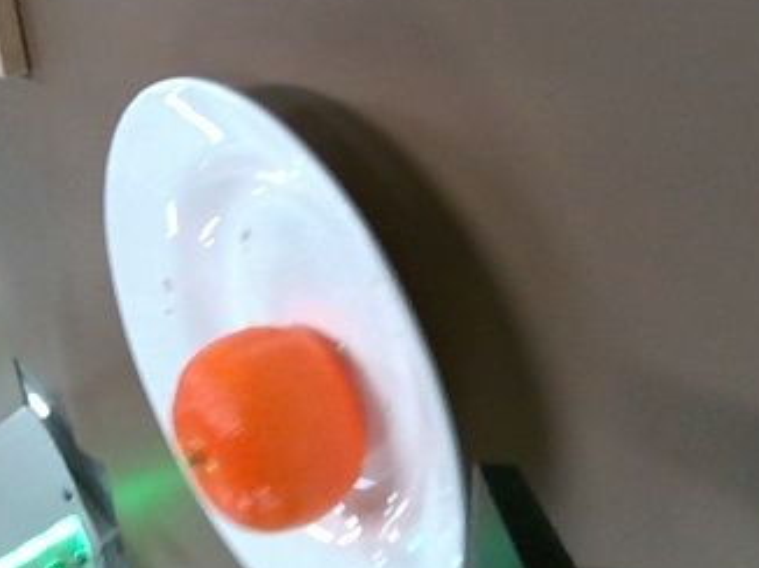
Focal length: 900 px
Query: What's the approach distance from the fingertips to the plate at pixel x=231, y=231, in centimetres? Tell me briefly.
Result: That'd be 22 centimeters.
Query: how far is the orange at pixel x=266, y=408 away from the gripper tips
Give it in centimetres. Tell me briefly.
Result: The gap is 15 centimeters.
